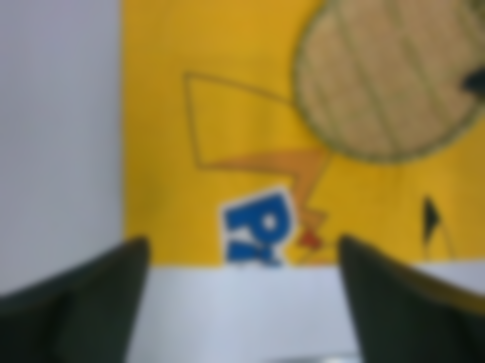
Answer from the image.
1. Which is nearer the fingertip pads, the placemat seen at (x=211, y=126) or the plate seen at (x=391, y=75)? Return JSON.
{"estimate": "placemat"}
